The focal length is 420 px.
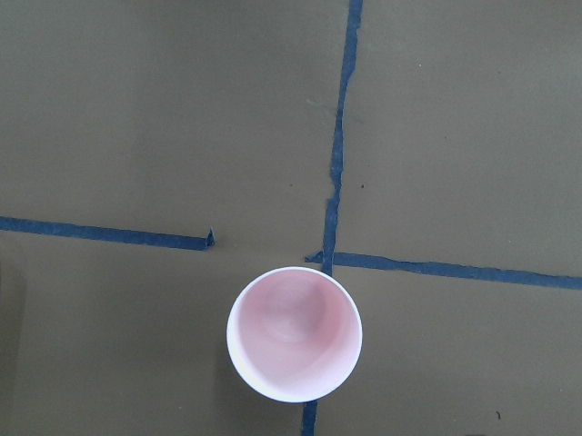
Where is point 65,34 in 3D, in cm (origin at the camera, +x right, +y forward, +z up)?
(-17.4, 32.0, 14.0)

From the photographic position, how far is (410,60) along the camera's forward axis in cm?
32.1

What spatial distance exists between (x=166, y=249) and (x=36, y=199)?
106mm

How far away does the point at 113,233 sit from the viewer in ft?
1.048

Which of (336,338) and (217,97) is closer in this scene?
(336,338)

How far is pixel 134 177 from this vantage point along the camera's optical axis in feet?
1.049

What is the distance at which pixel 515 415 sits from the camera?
0.320m

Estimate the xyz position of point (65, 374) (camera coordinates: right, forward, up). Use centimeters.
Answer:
(-17.2, 31.8, -12.0)

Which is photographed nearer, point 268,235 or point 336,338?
point 336,338

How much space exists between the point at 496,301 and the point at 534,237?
0.057 m

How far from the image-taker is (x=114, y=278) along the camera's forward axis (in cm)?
31.9

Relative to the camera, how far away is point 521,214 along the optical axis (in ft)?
1.053

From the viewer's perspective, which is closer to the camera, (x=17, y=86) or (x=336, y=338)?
(x=336, y=338)

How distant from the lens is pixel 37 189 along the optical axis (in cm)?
31.9

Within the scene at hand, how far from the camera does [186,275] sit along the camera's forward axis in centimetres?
31.9

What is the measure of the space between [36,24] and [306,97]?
214 mm

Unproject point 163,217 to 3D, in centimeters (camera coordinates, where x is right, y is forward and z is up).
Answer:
(-9.8, 32.0, -0.1)

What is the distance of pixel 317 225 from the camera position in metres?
0.320

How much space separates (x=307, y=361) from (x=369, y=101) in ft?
0.642

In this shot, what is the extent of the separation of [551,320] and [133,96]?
14.26 inches

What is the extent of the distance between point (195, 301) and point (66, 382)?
11.5 centimetres
